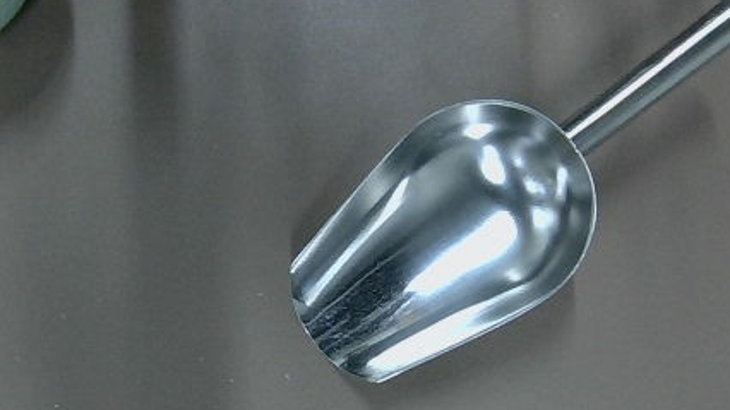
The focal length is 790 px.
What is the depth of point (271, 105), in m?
0.396
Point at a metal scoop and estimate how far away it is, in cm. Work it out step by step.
Pixel: (470, 225)
Edges: (461, 104), (591, 234)
Size in pixels = sqrt((591 - 461)**2 + (234 - 104)**2) = 184 px
Physical size ~ 8.2 cm
Distance = focal length * physical size / size in pixels = 790 * 8.2 / 184 = 35.2 cm
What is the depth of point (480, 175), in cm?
36.7
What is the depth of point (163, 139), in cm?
39.6
